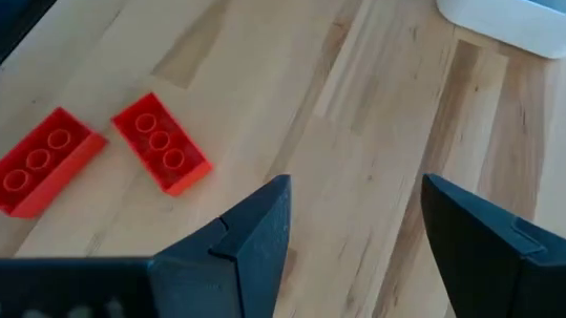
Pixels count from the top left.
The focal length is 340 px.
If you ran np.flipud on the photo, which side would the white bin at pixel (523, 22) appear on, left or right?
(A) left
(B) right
B
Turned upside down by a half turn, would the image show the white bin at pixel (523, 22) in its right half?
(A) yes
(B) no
B
